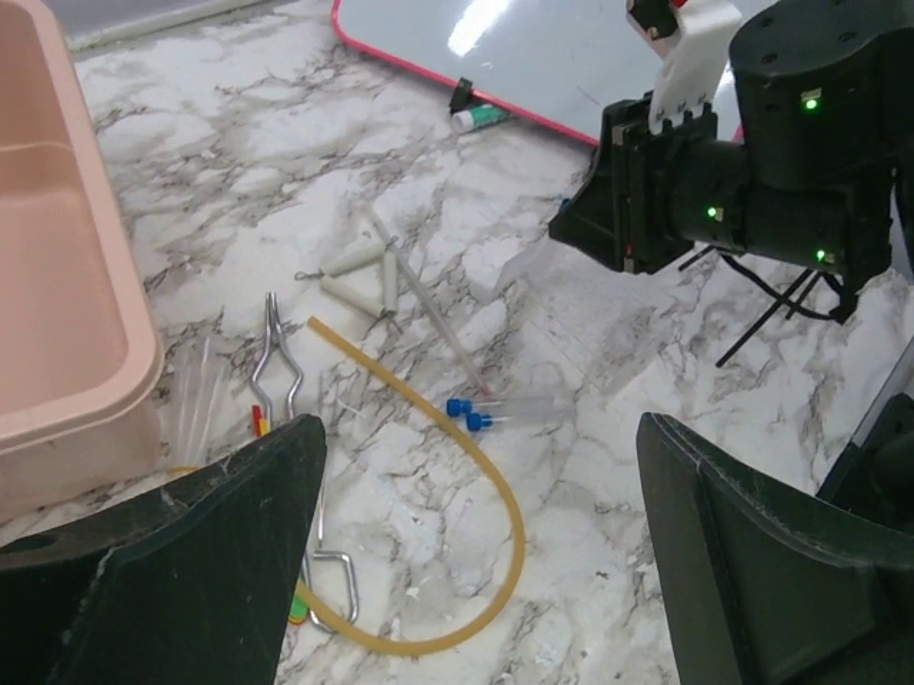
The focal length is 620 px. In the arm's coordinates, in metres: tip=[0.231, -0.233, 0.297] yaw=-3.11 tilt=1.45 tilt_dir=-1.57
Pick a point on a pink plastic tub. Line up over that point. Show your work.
Pink plastic tub: at (30, 341)
Going straight down, the gripper lands at: (379, 622)
Offset right in the picture ≈ -0.246 m
Offset up in the picture ≈ 0.160 m
Picture right, in the arm's axes = (cos(yaw), sin(yaw)) = (cos(-3.11), sin(-3.11)) = (-1.000, -0.032)
Picture up, in the arm's axes = (-sin(yaw), cos(yaw)) = (0.032, -1.000)
Move = offset right * picture right + offset up * picture up = -0.246 * (-1.000, -0.032) + 0.160 * (0.032, -1.000) = (0.251, -0.152) m
Goal = tip + move = (0.231, -0.233) + (0.251, -0.152) = (0.482, -0.385) m
Distance to move = sqrt(0.251^2 + (-0.152)^2) = 0.293 m
Already lined up (within 0.02 m)? 0.293 >= 0.02, so no
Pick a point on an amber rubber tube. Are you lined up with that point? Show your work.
Amber rubber tube: at (400, 648)
Going straight down, the gripper lands at: (379, 622)
Offset right in the picture ≈ 0.015 m
Offset up in the picture ≈ -0.014 m
Picture right, in the arm's axes = (cos(yaw), sin(yaw)) = (cos(-3.11), sin(-3.11)) = (-1.000, -0.032)
Picture up, in the arm's axes = (-sin(yaw), cos(yaw)) = (0.032, -1.000)
Move = offset right * picture right + offset up * picture up = 0.015 * (-1.000, -0.032) + (-0.014) * (0.032, -1.000) = (-0.015, 0.014) m
Goal = tip + move = (0.231, -0.233) + (-0.015, 0.014) = (0.216, -0.219) m
Distance to move = sqrt((-0.015)^2 + 0.014^2) = 0.021 m
Lined up (within 0.02 m)? 0.021 >= 0.02, so no
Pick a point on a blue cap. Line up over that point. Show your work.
Blue cap: at (476, 420)
Going straight down, the gripper lands at: (379, 622)
Offset right in the picture ≈ 0.054 m
Offset up in the picture ≈ 0.139 m
Picture right, in the arm's axes = (cos(yaw), sin(yaw)) = (cos(-3.11), sin(-3.11)) = (-1.000, -0.032)
Picture up, in the arm's axes = (-sin(yaw), cos(yaw)) = (0.032, -1.000)
Move = offset right * picture right + offset up * picture up = 0.054 * (-1.000, -0.032) + 0.139 * (0.032, -1.000) = (-0.050, -0.141) m
Goal = tip + move = (0.231, -0.233) + (-0.050, -0.141) = (0.181, -0.374) m
Distance to move = sqrt((-0.050)^2 + (-0.141)^2) = 0.150 m
Already lined up (within 0.02 m)? 0.150 >= 0.02, so no
